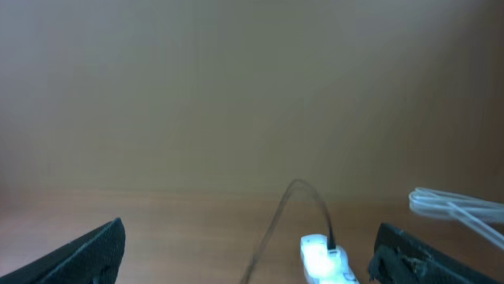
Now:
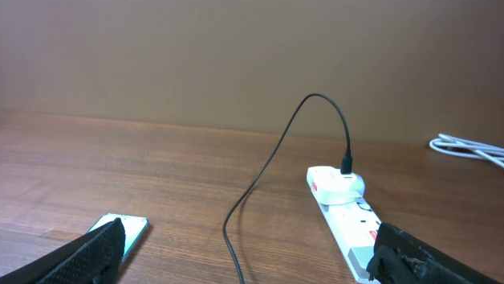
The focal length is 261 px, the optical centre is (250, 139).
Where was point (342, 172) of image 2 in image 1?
[328, 248]
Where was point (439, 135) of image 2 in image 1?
[416, 189]
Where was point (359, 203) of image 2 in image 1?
[345, 273]
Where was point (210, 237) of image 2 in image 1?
out of view
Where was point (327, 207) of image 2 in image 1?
[317, 280]
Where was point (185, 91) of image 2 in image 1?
[189, 164]
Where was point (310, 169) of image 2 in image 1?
[302, 238]
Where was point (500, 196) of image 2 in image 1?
[469, 251]
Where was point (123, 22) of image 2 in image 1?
[133, 112]
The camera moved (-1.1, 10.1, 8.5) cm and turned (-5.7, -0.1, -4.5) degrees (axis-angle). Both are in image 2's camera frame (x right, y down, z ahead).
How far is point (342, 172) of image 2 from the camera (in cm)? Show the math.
In image 1: (328, 248)
Lens distortion: small
Corrected for the turn = (328, 248) rotated by (5.7, 0.1, 4.5) degrees = (318, 224)
Shift in y = 224 − 172 = 52 px
Pixels from centre = 224 − 139 = 85 px
Depth = (focal length × move down − pixels from centre × move ahead) ÷ shift = (261 × 10.1 − 85 × 8.5) ÷ 52 = (2636.1 − 722.5) ÷ 52 = 1913.6 ÷ 52 = 36.8 cm
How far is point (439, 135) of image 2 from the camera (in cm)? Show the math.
In image 1: (416, 189)
Lens distortion: small
Corrected for the turn = (416, 189) rotated by (5.7, 0.1, 4.5) degrees = (411, 175)
Shift in y = 175 − 135 = 40 px
Pixels from centre = 175 − 139 = 36 px
Depth = (focal length × move down − pixels from centre × move ahead) ÷ shift = (261 × 10.1 − 36 × 8.5) ÷ 40 = (2636.1 − 306) ÷ 40 = 2330.1 ÷ 40 = 58.3 cm
